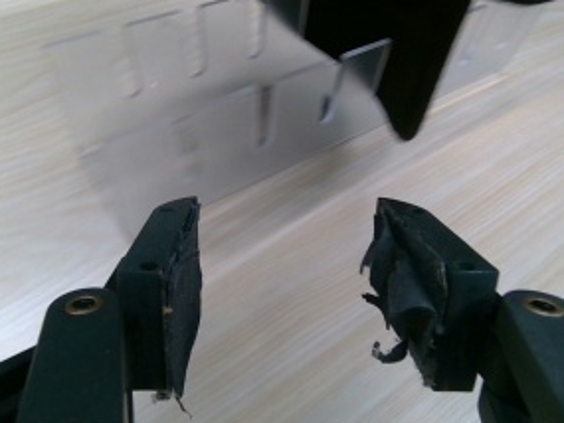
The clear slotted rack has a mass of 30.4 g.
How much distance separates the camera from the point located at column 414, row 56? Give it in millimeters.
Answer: approximately 185 mm
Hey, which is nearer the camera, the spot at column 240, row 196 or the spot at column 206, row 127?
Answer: the spot at column 206, row 127
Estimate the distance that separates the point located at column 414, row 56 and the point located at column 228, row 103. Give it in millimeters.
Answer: approximately 82 mm
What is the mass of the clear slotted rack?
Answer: 30.4 g
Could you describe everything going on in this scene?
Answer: Two dark gripper fingers with worn, torn padding reach in from the bottom of the view, over a pale surface with a wood-like grain. Beyond them is a clear, slotted object that looks like a plastic rack. A black object with a rounded end sits at the top, next to one of the slots.
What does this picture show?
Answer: It shows a gripper's two dark, frayed fingers above a pale wood-grain surface, with a transparent slotted rack and a black object beyond them.
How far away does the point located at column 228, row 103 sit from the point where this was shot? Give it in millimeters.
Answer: approximately 169 mm
